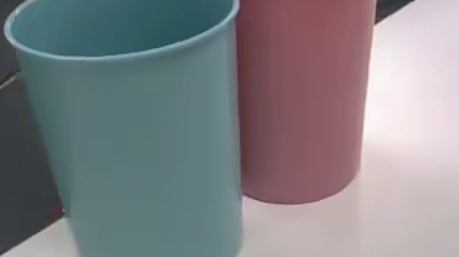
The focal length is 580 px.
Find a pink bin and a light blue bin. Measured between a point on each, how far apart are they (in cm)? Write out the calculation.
Pink bin: at (306, 22), depth ≈ 44.3 cm
Light blue bin: at (135, 107), depth ≈ 35.8 cm
Gap across the image ≈ 13.6 cm
Depth gap = 44.3 − 35.8 = 8.5 cm
Total distance = √(gap across the image² + depth gap²) = √(13.6² + 8.5²) = 16.0 cm
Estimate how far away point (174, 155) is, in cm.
38.8
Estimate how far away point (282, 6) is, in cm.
43.6
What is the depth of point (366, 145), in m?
0.62
